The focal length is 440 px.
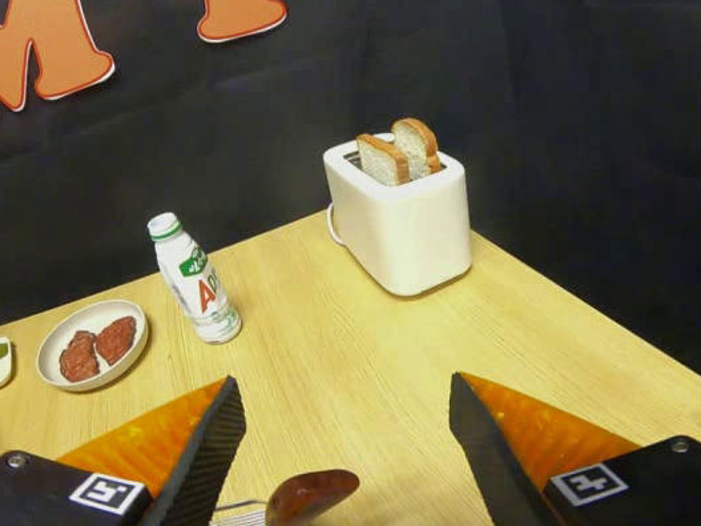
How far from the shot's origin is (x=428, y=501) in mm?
286

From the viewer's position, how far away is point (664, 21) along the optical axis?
1.426 ft

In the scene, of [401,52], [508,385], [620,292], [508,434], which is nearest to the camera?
[508,434]

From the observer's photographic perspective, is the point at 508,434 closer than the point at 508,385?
Yes

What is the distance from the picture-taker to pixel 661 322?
0.726m

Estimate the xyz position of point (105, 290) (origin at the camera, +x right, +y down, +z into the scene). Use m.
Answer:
(-0.449, 0.075, 0.696)

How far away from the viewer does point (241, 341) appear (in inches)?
20.12

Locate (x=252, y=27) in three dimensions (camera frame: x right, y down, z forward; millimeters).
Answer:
(-169, -450, 608)

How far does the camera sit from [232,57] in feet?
2.058

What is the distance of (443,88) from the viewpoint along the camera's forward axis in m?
0.796

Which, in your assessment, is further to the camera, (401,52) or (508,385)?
(401,52)

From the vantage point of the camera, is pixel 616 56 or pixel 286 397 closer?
pixel 286 397

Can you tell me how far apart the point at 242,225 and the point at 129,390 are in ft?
1.457

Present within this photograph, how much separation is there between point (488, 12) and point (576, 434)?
0.935m

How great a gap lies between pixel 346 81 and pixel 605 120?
507mm

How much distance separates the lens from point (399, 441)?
1.133ft

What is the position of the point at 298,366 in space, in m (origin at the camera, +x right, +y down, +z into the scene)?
(-0.056, 0.131, 0.456)

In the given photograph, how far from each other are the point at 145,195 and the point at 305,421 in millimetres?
549

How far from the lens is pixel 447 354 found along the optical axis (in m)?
0.416

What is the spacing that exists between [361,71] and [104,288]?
2.320 ft

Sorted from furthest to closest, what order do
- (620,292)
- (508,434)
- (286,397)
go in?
(620,292) > (286,397) > (508,434)

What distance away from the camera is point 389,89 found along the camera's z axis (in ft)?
2.495

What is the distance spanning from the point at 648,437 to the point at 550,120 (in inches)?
28.71
